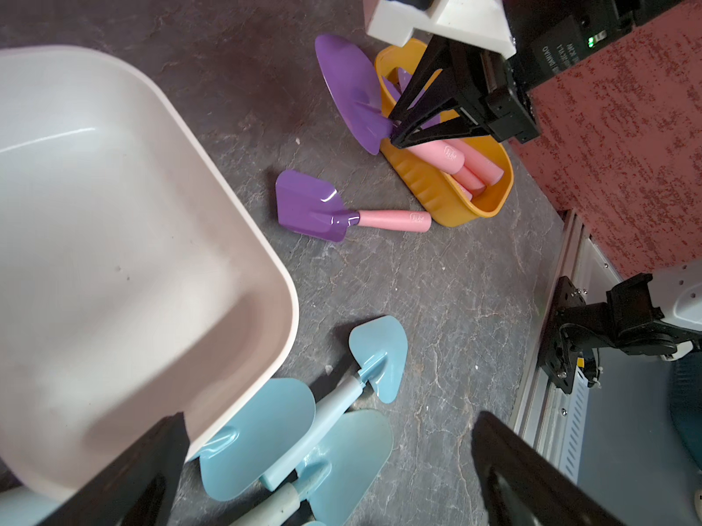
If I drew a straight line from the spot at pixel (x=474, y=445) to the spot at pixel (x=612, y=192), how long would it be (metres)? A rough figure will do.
0.78m.
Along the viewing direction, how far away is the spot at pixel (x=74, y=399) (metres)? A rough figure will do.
0.18m.
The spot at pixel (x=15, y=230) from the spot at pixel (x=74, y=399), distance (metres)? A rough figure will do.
0.12m.
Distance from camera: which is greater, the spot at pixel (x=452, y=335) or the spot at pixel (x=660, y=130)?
The spot at pixel (x=660, y=130).
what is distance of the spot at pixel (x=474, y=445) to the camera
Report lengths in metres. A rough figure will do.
0.10m.
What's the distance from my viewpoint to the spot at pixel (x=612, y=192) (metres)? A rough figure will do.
0.66m.
